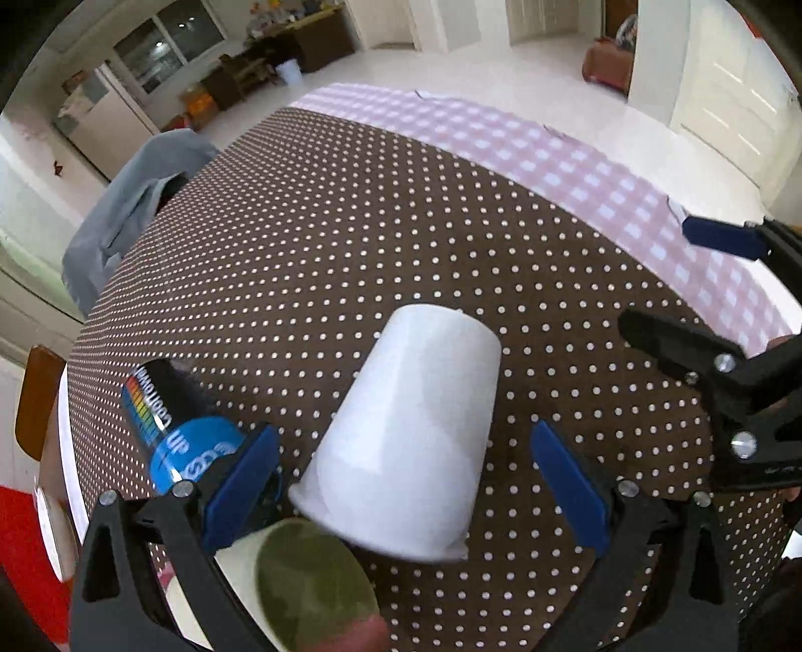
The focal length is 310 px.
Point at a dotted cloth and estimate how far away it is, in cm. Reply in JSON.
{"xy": [271, 275], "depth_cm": 21.4}
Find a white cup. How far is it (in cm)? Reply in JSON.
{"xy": [391, 478], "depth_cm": 8.8}
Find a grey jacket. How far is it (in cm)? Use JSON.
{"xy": [171, 157], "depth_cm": 42.8}
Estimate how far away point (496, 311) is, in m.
0.165
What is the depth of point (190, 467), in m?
0.110
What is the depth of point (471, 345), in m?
0.115
